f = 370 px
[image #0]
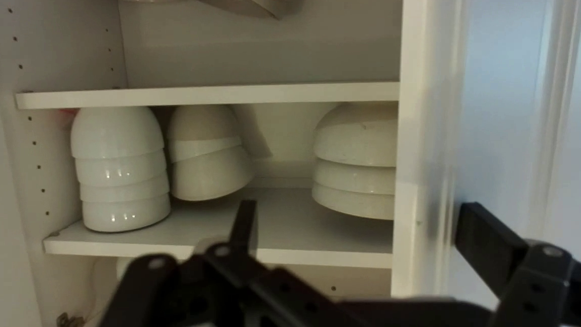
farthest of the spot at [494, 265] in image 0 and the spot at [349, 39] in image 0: the spot at [349, 39] in image 0
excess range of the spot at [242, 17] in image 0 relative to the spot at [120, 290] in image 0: 557 mm
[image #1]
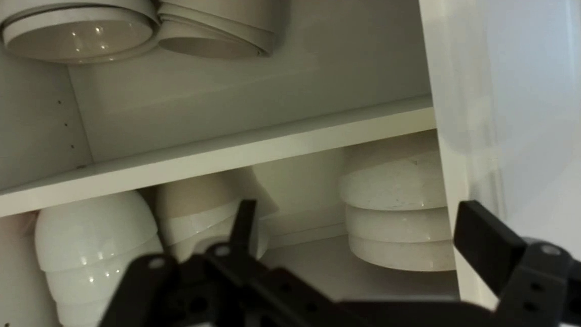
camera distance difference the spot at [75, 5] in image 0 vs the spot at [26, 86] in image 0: 91 mm
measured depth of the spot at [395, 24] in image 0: 627 mm
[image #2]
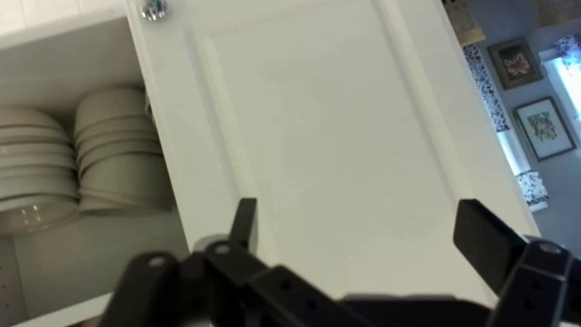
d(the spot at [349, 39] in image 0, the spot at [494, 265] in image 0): 568 mm
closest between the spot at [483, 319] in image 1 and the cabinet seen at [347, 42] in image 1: the spot at [483, 319] in image 1
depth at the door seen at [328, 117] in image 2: 473 mm
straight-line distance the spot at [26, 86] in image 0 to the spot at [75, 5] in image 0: 168 mm
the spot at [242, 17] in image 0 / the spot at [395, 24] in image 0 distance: 262 mm
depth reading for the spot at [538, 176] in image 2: 2765 mm
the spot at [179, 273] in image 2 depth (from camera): 110 mm
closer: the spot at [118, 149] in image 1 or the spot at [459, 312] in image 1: the spot at [459, 312] in image 1
